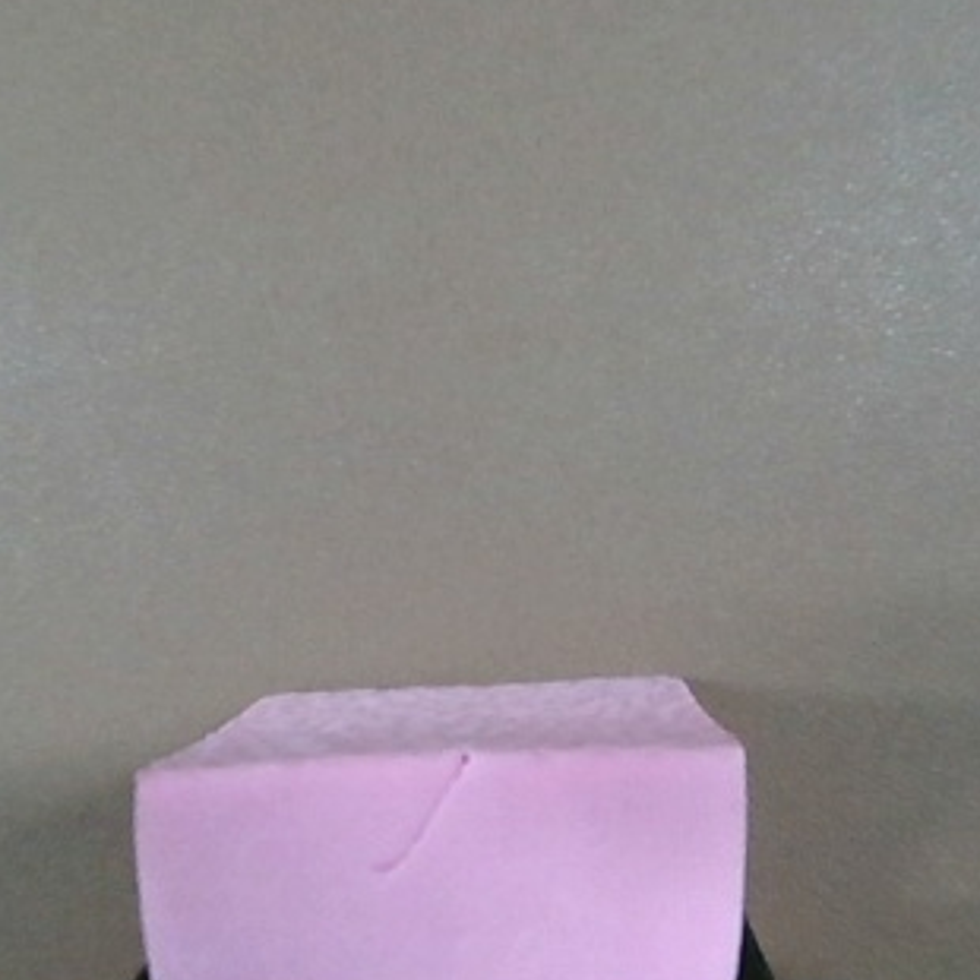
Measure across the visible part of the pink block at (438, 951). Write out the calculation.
True size: about 5.6 cm
Edge pixels: (150, 951), (734, 951)
Size in the image = 734 - 150 = 584 px
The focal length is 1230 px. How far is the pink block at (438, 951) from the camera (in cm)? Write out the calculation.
Depth = focal length * true size / size in the image = 1230 * 5.6 / 584 = 11.8 cm
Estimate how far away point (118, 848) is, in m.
0.18
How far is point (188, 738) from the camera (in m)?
0.18
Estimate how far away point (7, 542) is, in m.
0.18
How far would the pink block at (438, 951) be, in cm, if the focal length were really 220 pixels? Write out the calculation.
Depth = focal length * true size / size in the image = 220 * 5.6 / 584 = 2.1 cm
